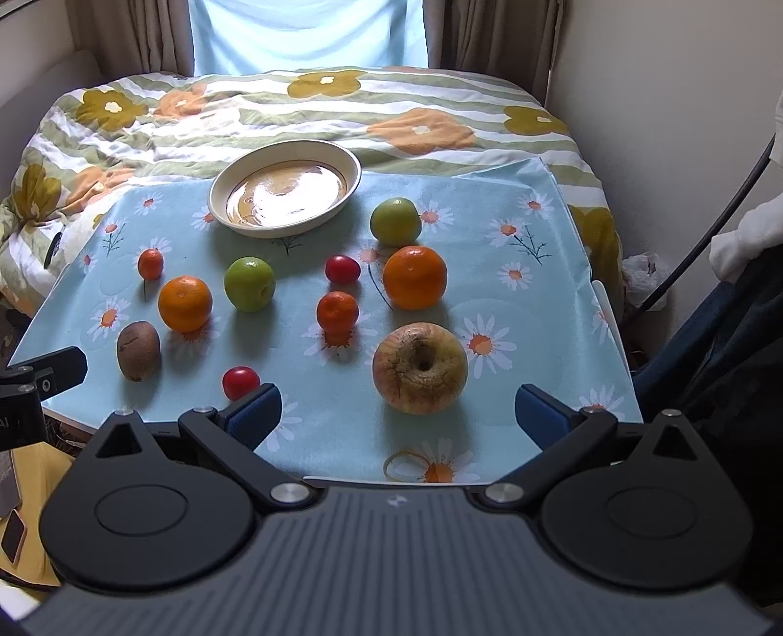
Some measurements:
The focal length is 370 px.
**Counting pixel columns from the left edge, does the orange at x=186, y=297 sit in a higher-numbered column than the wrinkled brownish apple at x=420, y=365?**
no

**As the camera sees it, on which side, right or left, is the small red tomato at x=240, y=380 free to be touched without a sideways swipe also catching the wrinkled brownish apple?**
left

